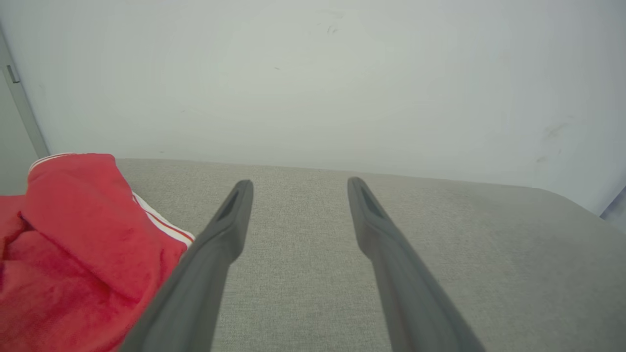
Could you tell me how far apart pixel <344, 227> and pixel <65, 260> really are? Don't use digits. -> twenty-eight centimetres
Check the photo: how much farther is pixel <201, 143> than pixel <344, 227>? Don't use digits. -> twenty-seven centimetres
How far off is pixel <263, 176> from whoever took this picture? Don't use digits. -> forty-two centimetres
Compute the norm of the vector from pixel <400, 98> to pixel <62, 12>. Don't use digits. -> seventy-three centimetres
Can you tell how far pixel <400, 98> is from the camera? Don't use digits. -> fifty-nine centimetres
Tell me how far it is between pixel <201, 143> and pixel <263, 176>. Don't use digits. -> twenty-seven centimetres
camera to pixel <62, 12> distance pls
Don't use digits. -> forty-three centimetres
Which is at less depth: pixel <65, 260> or pixel <483, 13>? -> pixel <65, 260>
